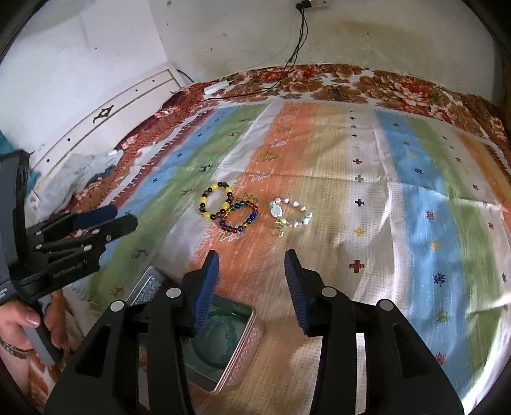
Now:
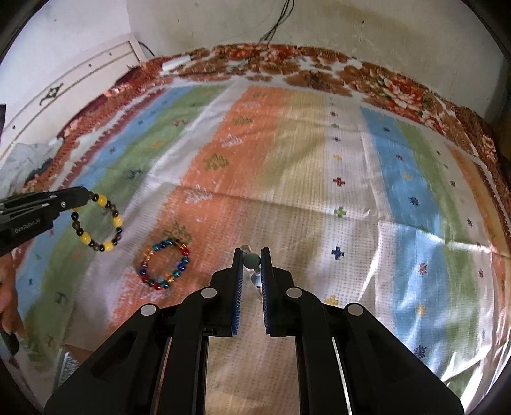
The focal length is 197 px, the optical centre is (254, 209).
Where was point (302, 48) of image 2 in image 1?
[322, 66]
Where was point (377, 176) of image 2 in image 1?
[387, 156]
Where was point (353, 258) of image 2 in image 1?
[371, 205]
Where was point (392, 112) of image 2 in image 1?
[402, 111]
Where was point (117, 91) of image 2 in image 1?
[166, 113]
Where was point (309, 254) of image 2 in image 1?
[340, 202]
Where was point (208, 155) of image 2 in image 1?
[262, 153]
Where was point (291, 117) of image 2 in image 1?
[319, 124]
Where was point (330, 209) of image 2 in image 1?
[352, 177]
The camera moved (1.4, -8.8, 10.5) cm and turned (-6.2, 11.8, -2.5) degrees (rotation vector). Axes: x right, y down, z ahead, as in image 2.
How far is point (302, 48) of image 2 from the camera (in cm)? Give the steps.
In image 1: (322, 66)
Lens distortion: too large to triangulate
Depth by eye ≈ 60.9 cm
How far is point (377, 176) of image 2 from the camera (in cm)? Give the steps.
In image 1: (387, 156)
Lens distortion: too large to triangulate
Depth by eye ≈ 27.4 cm
